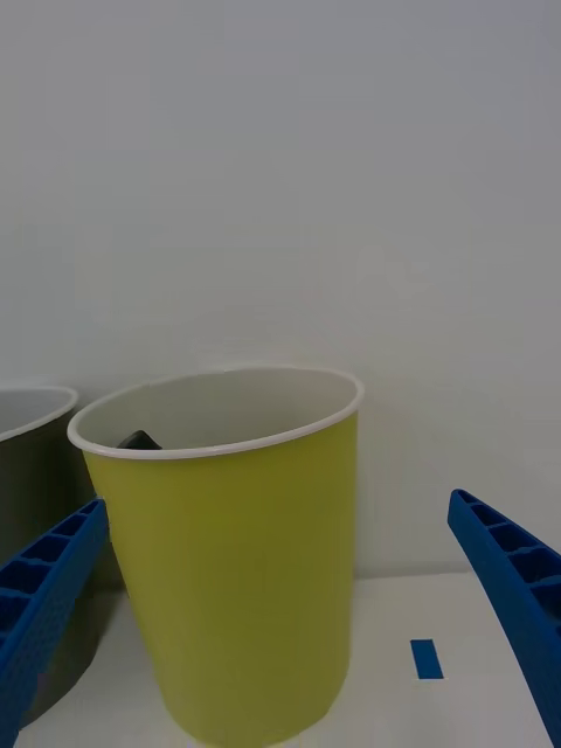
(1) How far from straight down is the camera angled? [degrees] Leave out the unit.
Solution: 78
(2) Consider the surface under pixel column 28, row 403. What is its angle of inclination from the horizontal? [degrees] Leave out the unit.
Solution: 60
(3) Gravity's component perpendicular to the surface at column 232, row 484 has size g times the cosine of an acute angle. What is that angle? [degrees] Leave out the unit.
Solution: 78
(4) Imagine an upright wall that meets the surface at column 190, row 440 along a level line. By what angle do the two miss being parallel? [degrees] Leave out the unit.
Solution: 0
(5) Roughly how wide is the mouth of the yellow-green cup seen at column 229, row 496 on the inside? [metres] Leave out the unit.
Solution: 0.186
